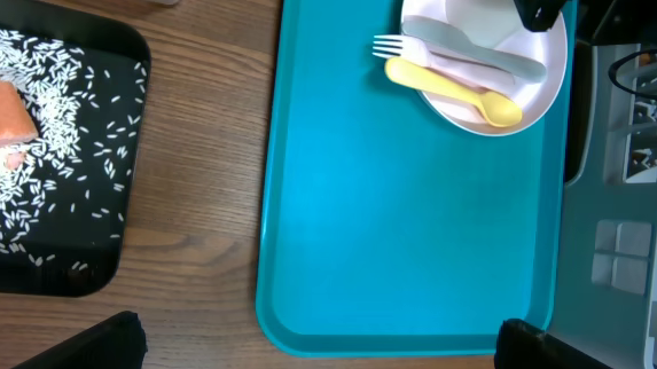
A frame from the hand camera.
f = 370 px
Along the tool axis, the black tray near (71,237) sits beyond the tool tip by 16.2 cm.
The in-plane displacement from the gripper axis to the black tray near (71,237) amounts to 18.4 cm to the left and 7.3 cm down.
